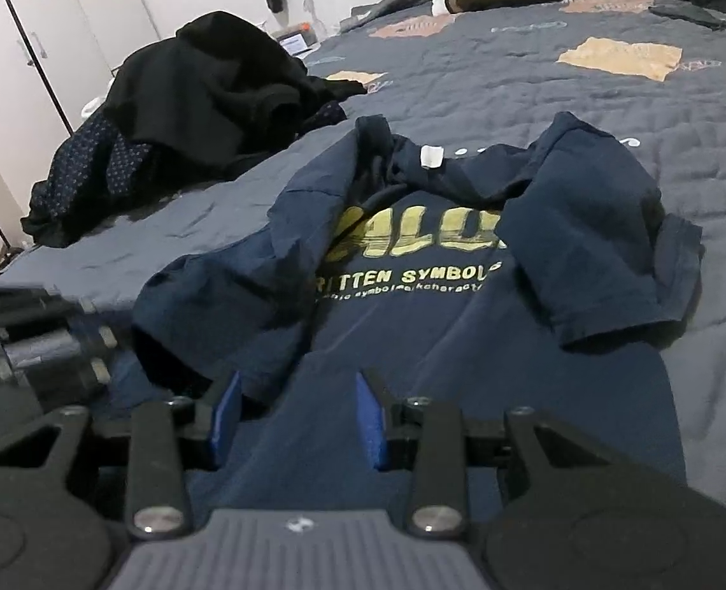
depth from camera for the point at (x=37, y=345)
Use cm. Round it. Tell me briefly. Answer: The point at (x=37, y=345) appears at a camera distance of 21 cm.
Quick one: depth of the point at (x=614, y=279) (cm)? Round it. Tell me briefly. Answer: The range from the camera to the point at (x=614, y=279) is 24 cm.
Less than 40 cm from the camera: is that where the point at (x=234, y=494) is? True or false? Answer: True
